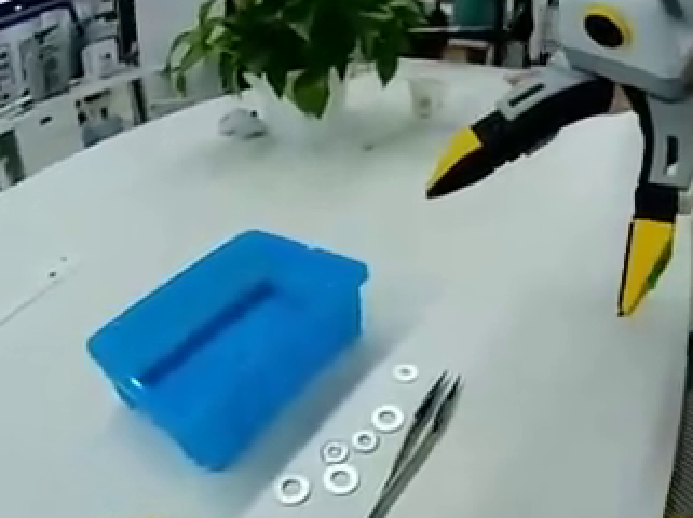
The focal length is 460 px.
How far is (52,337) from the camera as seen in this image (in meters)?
0.353

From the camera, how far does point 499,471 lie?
21.9cm

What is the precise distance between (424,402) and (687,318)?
0.255 meters

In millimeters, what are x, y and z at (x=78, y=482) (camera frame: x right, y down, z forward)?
(-176, 131, 226)

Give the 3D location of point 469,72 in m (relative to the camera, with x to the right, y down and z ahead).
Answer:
(0.402, -0.661, 1.447)

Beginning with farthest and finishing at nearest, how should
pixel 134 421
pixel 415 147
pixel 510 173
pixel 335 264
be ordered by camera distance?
pixel 415 147 > pixel 510 173 > pixel 335 264 > pixel 134 421

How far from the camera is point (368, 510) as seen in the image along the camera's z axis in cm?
20.8

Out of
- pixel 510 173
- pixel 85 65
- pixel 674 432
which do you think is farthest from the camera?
pixel 85 65

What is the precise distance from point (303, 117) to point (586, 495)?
0.711 m

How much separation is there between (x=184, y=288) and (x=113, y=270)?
179 millimetres

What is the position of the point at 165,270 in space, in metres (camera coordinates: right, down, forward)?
(-0.183, 0.007, 0.432)

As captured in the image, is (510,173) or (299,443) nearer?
(299,443)

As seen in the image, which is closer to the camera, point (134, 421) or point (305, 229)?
point (134, 421)

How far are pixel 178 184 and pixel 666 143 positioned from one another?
0.611 m

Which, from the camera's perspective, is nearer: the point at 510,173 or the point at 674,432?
the point at 674,432

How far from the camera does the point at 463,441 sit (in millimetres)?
239

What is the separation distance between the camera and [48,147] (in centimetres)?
217.4

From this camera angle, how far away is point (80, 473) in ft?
0.762

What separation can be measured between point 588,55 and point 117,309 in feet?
1.355

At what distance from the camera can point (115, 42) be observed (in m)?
3.041

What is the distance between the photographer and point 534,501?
0.652 feet

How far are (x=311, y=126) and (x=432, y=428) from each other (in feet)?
2.100

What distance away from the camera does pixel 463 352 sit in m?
0.304
